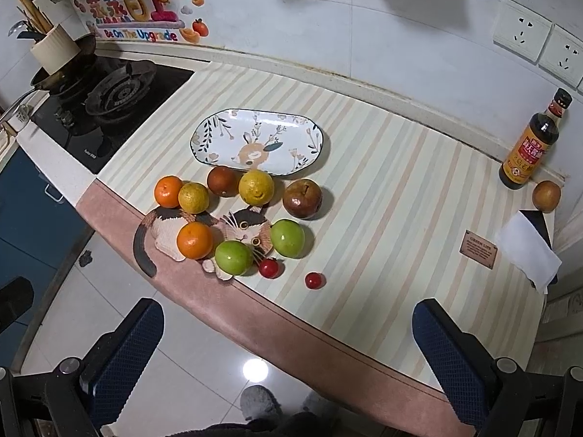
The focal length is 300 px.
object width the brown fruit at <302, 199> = 6.3 centimeters
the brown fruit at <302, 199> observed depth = 47.9 centimeters
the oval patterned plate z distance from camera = 59.9 centimeters
